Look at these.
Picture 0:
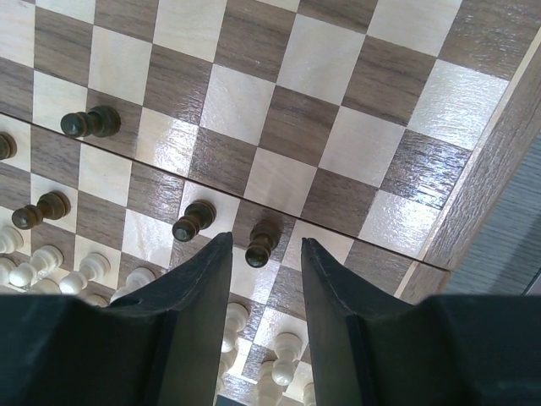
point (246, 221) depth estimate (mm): 173
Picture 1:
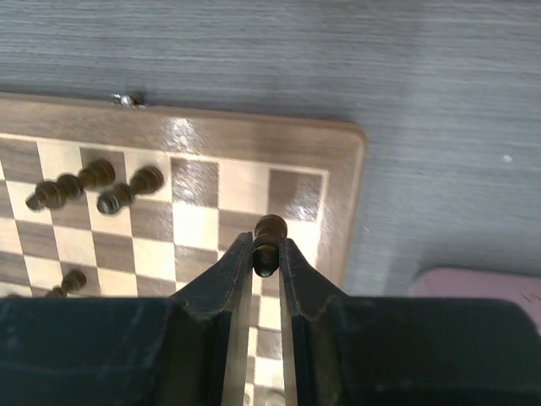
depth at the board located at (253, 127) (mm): 185
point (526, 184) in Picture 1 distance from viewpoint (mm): 196
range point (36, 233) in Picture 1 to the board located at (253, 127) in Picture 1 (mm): 181
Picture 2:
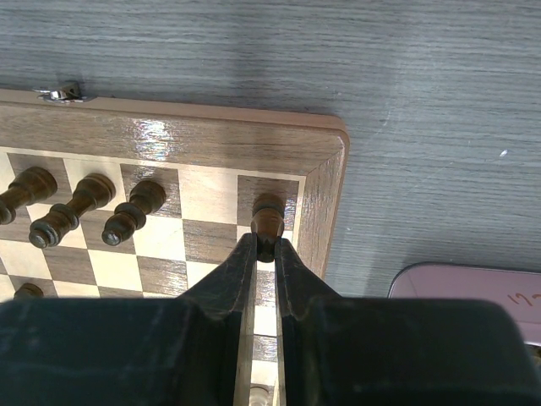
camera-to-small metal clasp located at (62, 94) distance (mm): 164
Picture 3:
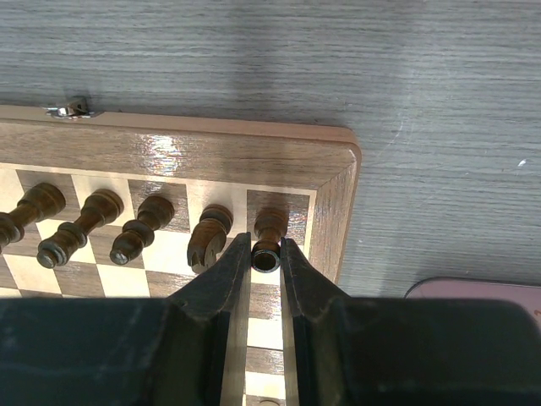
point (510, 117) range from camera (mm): 155
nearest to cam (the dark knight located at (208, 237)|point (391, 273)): dark knight located at (208, 237)
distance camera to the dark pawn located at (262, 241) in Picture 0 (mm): 158
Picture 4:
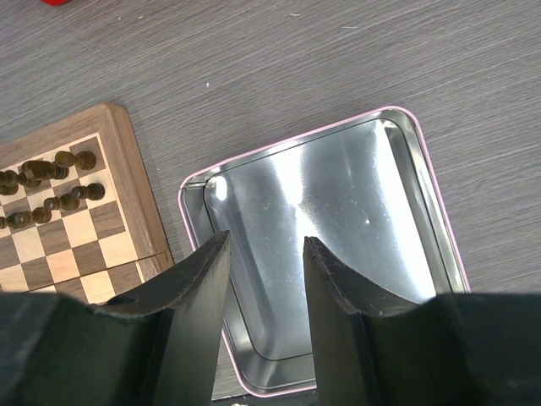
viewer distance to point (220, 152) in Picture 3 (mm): 154
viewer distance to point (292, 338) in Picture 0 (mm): 192
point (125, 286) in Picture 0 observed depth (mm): 197
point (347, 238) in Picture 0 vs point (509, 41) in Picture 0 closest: point (509, 41) in Picture 0
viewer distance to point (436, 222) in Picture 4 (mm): 265
